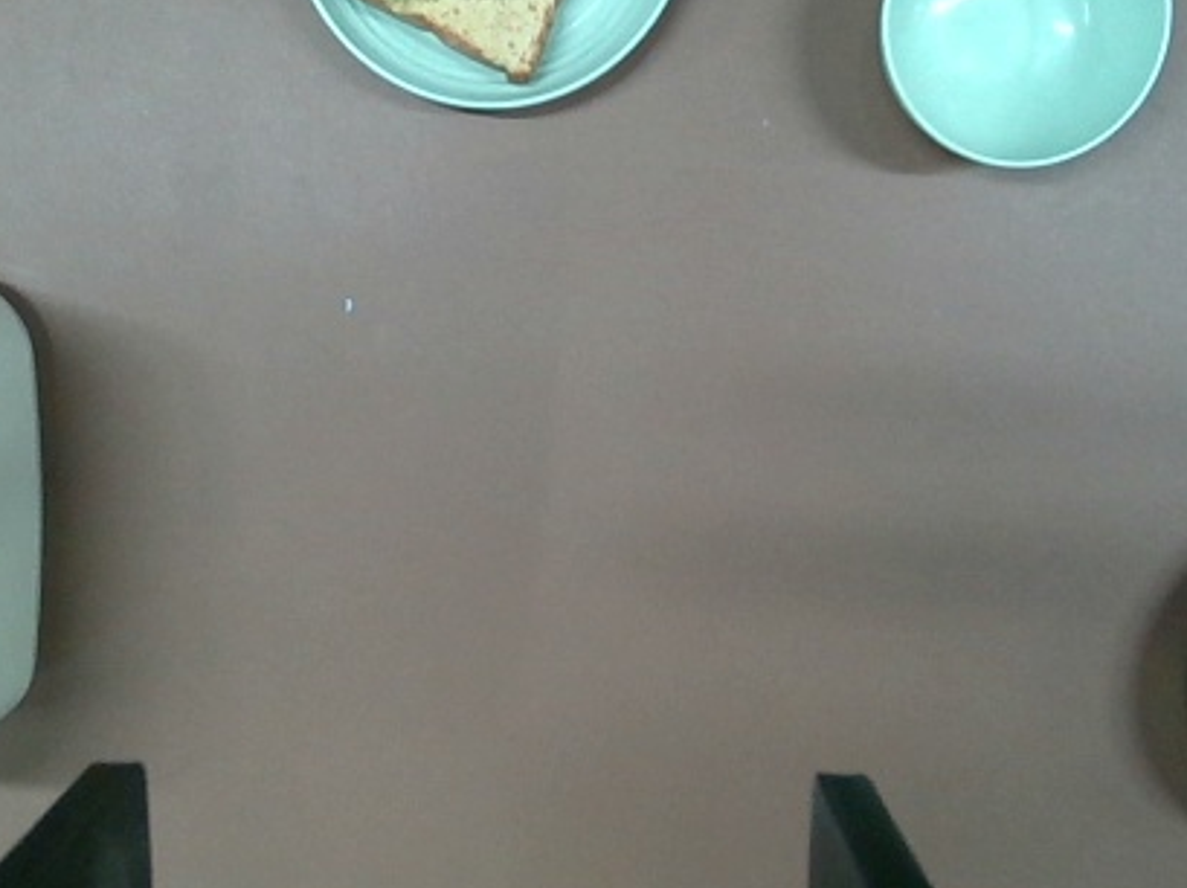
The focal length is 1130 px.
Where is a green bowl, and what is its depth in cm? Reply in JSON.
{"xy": [1028, 7], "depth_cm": 55.7}
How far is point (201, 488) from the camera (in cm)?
61.2
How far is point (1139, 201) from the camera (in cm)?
58.3
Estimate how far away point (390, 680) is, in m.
0.626
